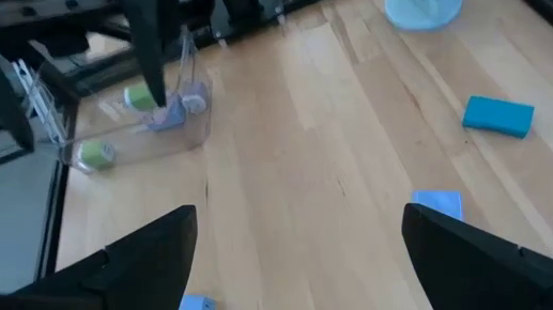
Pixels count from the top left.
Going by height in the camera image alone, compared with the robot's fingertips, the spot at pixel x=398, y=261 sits lower.
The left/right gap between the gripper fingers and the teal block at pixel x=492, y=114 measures 23 centimeters right.
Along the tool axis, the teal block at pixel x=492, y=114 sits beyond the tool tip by 28 centimeters.
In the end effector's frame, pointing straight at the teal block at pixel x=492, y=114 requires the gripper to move down.
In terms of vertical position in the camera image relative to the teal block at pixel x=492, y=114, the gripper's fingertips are further down.
